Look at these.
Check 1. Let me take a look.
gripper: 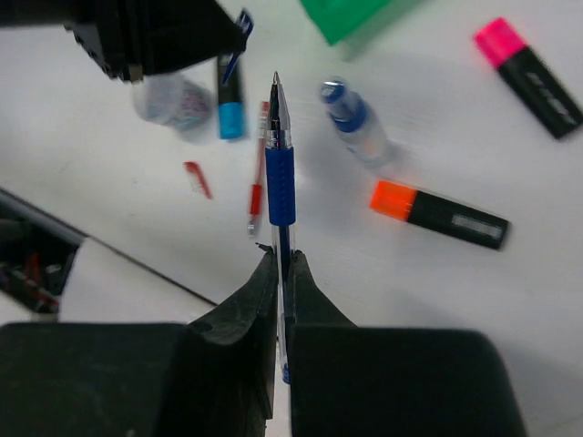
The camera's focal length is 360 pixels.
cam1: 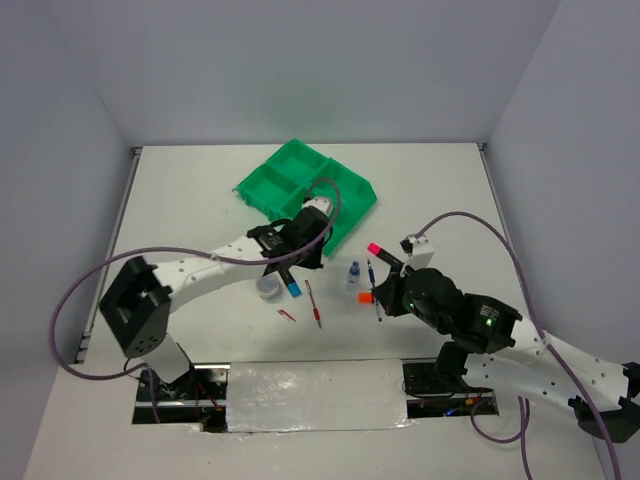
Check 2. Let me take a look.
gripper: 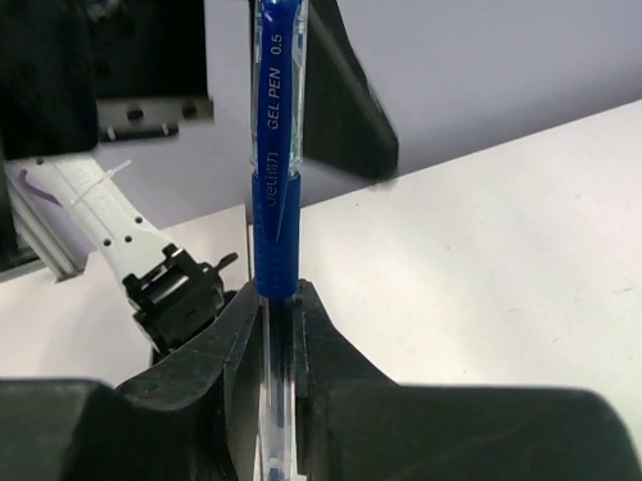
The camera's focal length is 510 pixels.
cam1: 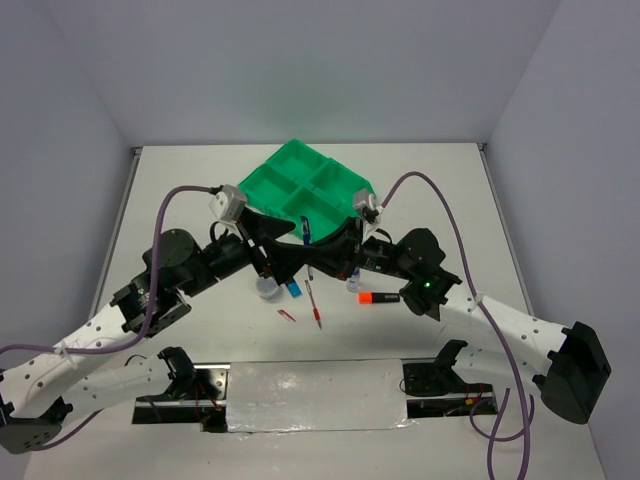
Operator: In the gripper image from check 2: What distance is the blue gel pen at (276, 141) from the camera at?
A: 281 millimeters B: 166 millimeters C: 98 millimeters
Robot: C
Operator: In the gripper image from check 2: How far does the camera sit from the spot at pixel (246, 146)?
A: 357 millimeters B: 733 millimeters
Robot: B
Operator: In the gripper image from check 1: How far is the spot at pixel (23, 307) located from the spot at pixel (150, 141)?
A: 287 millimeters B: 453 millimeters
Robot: A
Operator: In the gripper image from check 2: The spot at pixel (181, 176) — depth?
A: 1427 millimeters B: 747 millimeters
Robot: B
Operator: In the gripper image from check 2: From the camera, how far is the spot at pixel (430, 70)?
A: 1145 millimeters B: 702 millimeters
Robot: B
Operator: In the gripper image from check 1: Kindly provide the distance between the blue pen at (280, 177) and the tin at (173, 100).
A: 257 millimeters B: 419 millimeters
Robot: A
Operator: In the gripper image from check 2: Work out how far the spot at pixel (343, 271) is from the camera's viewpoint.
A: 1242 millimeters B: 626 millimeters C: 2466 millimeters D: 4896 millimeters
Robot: B
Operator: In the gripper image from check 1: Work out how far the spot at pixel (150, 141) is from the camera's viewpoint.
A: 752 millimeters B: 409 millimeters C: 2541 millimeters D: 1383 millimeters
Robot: B
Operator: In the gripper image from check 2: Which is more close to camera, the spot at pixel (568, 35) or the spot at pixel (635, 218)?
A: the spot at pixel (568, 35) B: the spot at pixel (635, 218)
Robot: B
